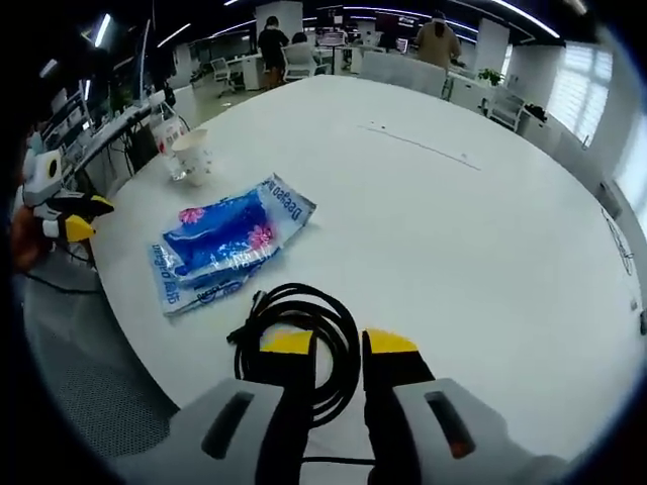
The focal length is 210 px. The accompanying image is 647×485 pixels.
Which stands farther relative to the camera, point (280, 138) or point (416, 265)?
point (280, 138)

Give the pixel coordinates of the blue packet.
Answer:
(227, 247)

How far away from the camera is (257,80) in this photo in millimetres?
3014

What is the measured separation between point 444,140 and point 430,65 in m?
0.740

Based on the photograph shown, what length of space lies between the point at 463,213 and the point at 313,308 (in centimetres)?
25.5

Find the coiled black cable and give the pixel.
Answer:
(299,328)

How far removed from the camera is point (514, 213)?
0.287m

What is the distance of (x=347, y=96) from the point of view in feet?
1.964

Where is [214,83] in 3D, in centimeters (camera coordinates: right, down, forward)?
(-258.6, -336.0, 325.4)

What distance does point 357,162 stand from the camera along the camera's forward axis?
0.344 metres

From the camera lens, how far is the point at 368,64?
33.20 inches

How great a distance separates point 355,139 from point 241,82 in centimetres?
443.7

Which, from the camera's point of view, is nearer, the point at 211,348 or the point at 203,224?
the point at 211,348

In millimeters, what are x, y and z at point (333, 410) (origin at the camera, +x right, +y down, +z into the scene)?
(0, 146, 134)

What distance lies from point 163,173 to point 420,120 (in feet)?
2.161

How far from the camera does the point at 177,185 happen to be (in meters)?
0.311

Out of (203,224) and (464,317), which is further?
(203,224)

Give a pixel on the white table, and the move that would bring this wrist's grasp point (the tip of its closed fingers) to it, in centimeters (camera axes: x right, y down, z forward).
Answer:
(475, 232), offset (19.3, -6.0, 12.9)

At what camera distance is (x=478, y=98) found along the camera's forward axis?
1968 mm

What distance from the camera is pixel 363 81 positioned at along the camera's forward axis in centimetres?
79.6
